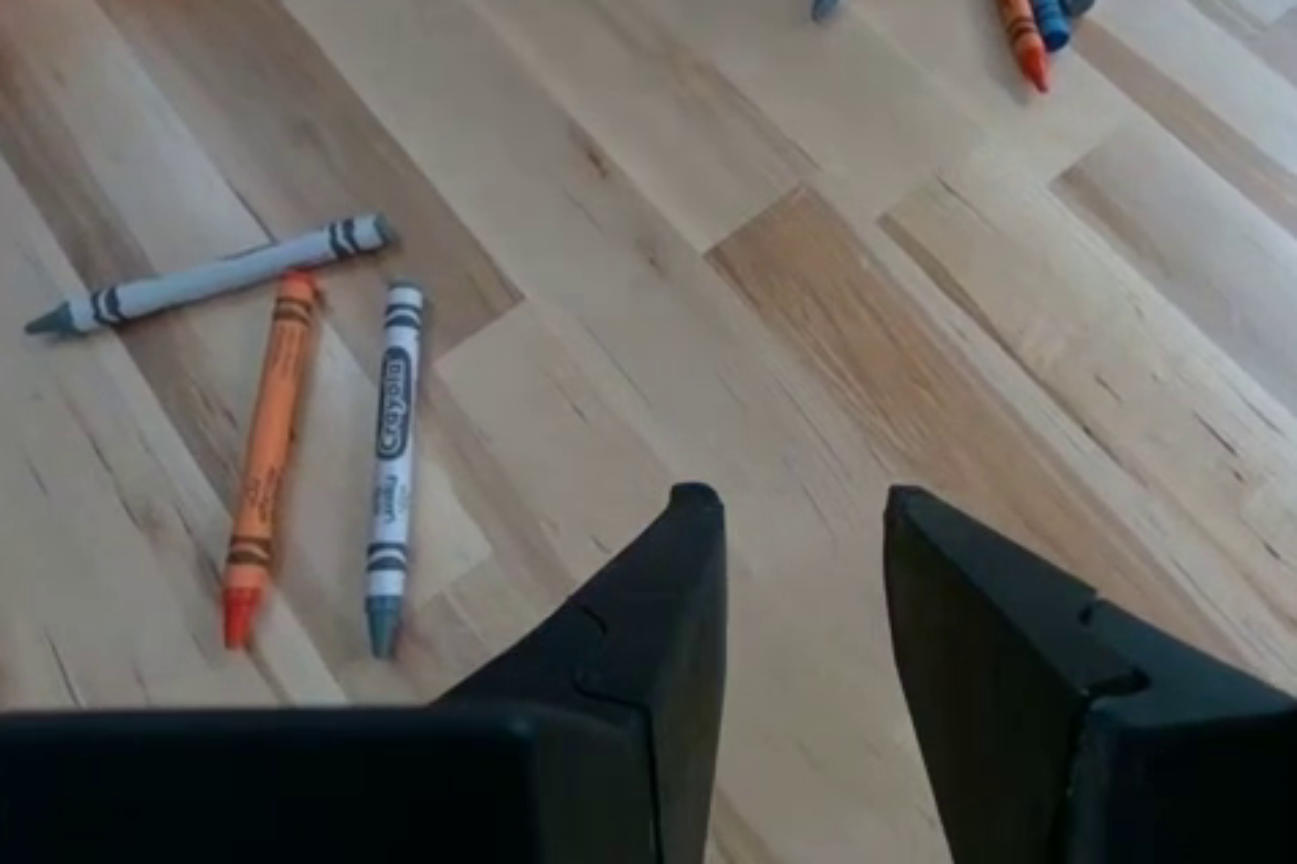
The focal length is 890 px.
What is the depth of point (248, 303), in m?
0.231
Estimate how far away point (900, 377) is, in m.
0.230
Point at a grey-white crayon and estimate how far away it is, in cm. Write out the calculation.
Position in the image: (122, 303)
Endpoints: (29, 331), (386, 226)
Size in the image = √((386 - 29)² + (331 - 226)²) = 372 px
Real size ≈ 9.3 cm
Depth = focal length × real size / size in the image = 890 × 9.3 / 372 = 22.2 cm
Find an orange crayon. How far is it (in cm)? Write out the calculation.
Position in the image: (297, 292)
Endpoints: (233, 646), (302, 271)
Size in the image = √((302 - 233)² + (646 - 271)²) = 381 px
Real size ≈ 9.3 cm
Depth = focal length × real size / size in the image = 890 × 9.3 / 381 = 21.7 cm
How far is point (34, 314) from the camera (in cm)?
22.8
